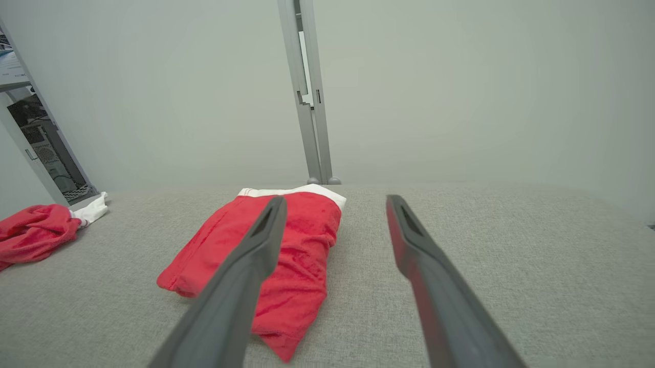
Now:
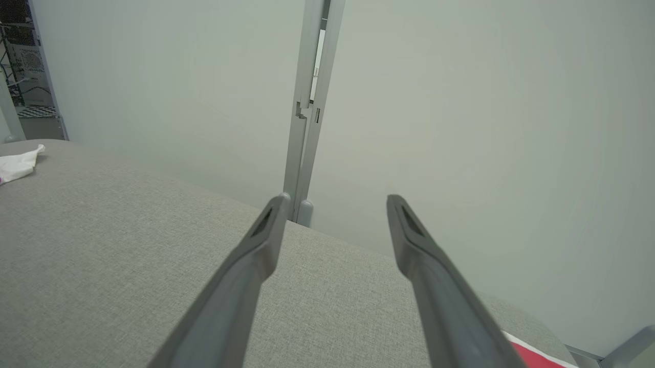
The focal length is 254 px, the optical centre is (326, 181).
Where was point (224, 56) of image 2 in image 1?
[223, 77]
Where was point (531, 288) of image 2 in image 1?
[561, 183]
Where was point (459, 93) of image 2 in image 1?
[433, 31]
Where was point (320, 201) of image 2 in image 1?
[346, 174]
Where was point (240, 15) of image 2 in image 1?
[226, 37]
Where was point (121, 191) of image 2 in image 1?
[186, 201]
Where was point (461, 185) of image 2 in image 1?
[464, 111]
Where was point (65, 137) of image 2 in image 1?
hidden
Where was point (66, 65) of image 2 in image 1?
[86, 138]
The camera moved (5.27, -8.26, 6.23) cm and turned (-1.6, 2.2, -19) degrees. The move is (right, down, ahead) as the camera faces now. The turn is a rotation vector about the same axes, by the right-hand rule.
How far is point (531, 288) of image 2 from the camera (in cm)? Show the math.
In image 1: (561, 183)
Lens distortion: too large to triangulate
Depth by eye ≈ 62.2 cm
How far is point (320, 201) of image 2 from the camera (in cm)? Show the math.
In image 1: (346, 174)
Lens distortion: small
Corrected for the turn = (346, 174) rotated by (1.6, -2.2, 19) degrees = (339, 172)
Shift in y = 172 − 201 = -29 px
Pixels from centre = 172 − 181 = -9 px
Depth = (focal length × move down − pixels from centre × move ahead) ÷ shift = (254 × (-8.26) − (-9) × 6.23) ÷ (-29) = (-2098.04 − (-56.07)) ÷ (-29) = -2041.97 ÷ (-29) = 70.4 cm
